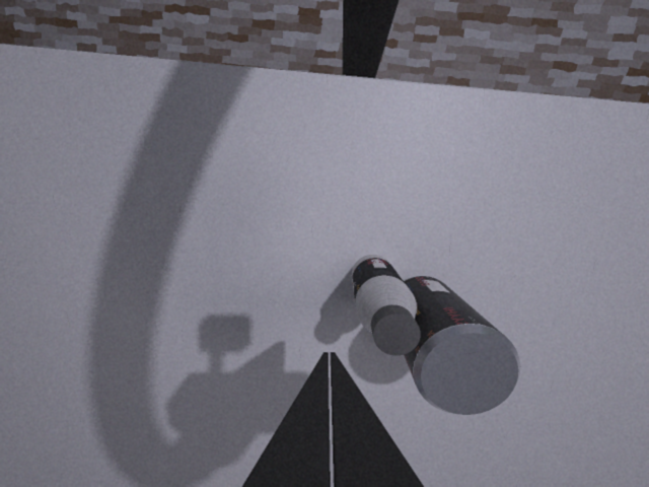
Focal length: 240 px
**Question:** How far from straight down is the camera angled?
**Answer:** approx. 12°

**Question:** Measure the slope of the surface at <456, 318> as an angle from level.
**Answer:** approx. 90°

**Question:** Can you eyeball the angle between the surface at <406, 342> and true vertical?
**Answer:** approx. 90°

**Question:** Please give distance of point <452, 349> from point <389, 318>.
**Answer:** approx. 5.5 cm

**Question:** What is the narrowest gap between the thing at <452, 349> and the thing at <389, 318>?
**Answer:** approx. 0.4 cm

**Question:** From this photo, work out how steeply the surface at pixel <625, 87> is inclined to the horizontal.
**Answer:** approx. 0°

